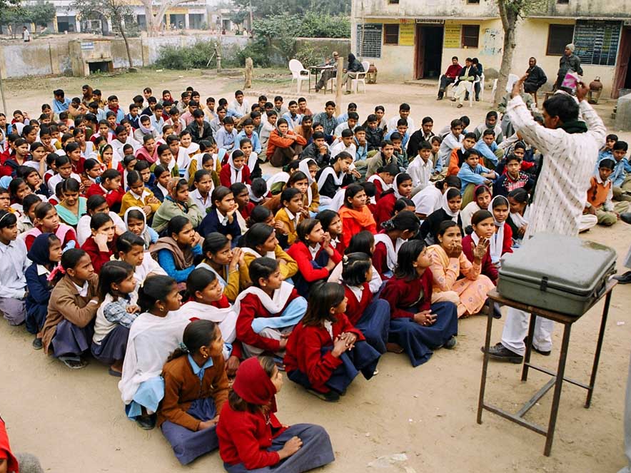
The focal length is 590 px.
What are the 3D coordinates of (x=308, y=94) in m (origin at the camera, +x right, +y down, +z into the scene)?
(-0.22, -4.15, 17.25)

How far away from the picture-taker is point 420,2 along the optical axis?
19.3 m

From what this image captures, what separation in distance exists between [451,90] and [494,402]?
49.5ft

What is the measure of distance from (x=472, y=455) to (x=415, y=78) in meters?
18.9

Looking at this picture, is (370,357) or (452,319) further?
(452,319)

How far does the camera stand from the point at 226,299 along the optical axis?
3832 mm

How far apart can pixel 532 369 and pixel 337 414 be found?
53.1 inches

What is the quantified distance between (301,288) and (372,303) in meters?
0.83

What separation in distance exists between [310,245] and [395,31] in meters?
17.7

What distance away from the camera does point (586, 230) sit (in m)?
6.59

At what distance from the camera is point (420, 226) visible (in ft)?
18.0

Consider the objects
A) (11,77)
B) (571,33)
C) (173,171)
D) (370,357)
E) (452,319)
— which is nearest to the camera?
(370,357)

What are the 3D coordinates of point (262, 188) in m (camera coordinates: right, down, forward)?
(-0.55, -0.49, 6.08)

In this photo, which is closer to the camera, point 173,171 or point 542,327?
point 542,327

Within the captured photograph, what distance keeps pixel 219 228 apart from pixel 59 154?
277 cm

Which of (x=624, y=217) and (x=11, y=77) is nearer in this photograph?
(x=624, y=217)

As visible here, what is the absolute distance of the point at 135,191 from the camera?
5511mm

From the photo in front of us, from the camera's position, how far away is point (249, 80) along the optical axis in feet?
60.3

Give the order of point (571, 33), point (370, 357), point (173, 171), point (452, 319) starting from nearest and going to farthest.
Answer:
1. point (370, 357)
2. point (452, 319)
3. point (173, 171)
4. point (571, 33)

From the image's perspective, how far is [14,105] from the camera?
15.2 metres

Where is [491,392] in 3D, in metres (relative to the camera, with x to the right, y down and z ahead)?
(1.08, 0.96, 3.66)

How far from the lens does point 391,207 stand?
5.71 m

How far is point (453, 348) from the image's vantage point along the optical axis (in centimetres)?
421
